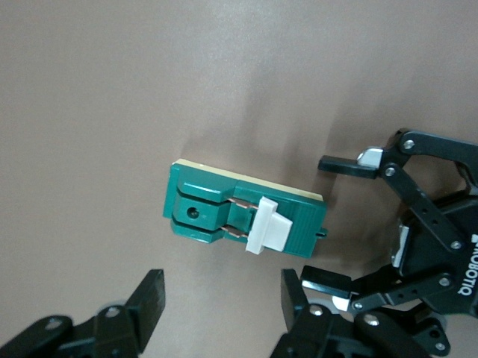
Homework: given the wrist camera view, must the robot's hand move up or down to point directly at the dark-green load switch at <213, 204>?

up

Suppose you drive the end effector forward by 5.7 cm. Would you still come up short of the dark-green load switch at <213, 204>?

no

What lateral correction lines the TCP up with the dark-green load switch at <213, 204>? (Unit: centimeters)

0.7 cm to the left

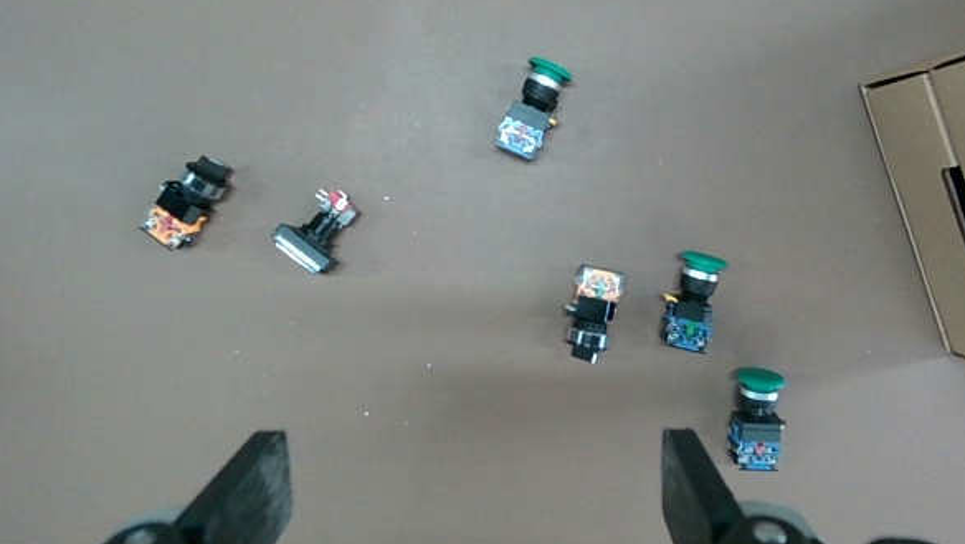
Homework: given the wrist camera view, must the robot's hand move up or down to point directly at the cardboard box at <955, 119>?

up

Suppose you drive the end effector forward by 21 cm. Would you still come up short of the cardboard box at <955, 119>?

yes

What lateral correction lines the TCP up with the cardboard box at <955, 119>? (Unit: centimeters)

31.5 cm to the right

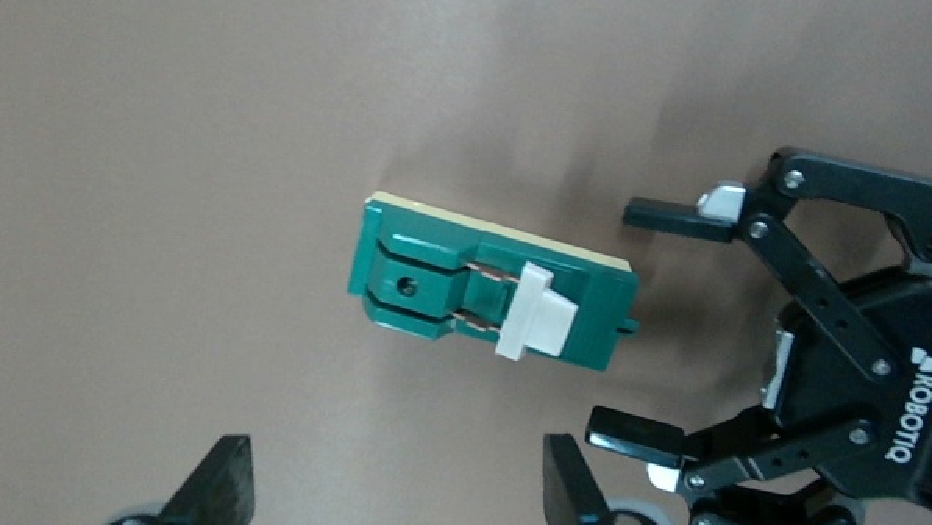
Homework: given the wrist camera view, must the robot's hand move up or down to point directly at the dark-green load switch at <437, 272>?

up

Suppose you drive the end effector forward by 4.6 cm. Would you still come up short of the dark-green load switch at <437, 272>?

yes

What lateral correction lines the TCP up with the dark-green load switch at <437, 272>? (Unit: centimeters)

1.2 cm to the right

